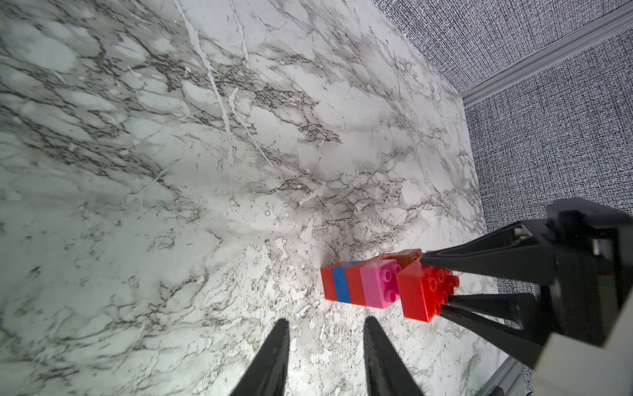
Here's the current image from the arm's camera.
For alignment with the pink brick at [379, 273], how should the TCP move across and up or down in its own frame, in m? Right: 0.045 meters, then down: 0.041 meters.
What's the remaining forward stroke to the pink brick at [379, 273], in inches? About 2.9 inches.
